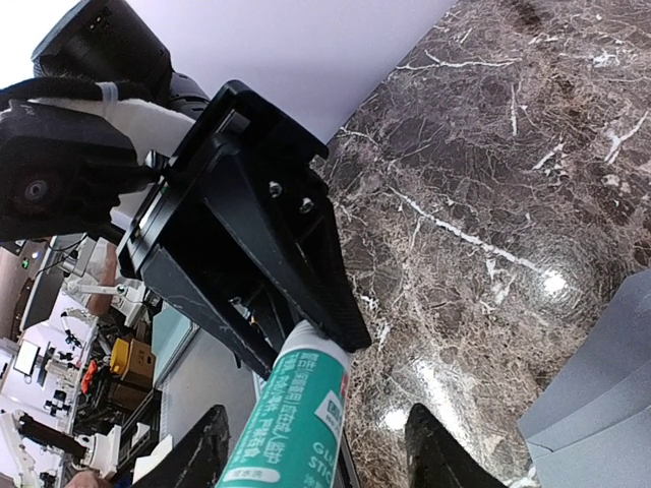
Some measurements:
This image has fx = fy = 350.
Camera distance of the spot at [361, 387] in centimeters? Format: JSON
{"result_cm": 32.0}
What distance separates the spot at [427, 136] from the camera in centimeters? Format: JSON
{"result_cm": 42.5}
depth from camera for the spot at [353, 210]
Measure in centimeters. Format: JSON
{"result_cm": 47.7}
